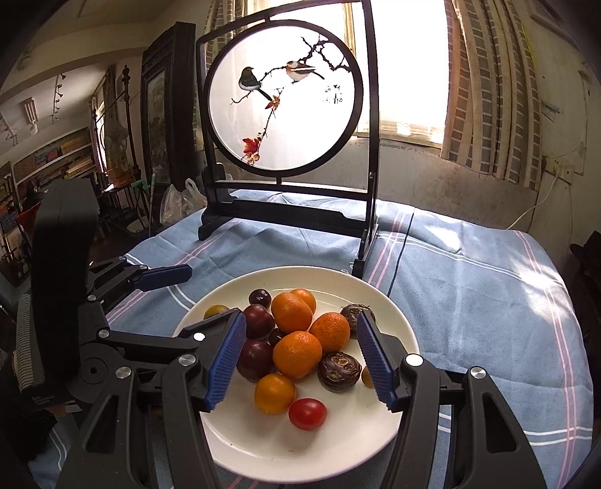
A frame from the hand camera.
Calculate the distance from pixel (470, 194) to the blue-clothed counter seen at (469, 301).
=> Around 0.774 m
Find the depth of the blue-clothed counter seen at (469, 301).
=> Around 0.272 m
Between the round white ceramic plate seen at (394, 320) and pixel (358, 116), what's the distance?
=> Around 0.288 m
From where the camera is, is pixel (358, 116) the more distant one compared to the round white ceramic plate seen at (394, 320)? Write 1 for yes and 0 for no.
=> 1
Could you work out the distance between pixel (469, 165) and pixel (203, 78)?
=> Around 0.847 m
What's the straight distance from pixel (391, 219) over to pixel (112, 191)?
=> Around 3.089 m
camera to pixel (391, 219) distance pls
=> Around 0.471 m
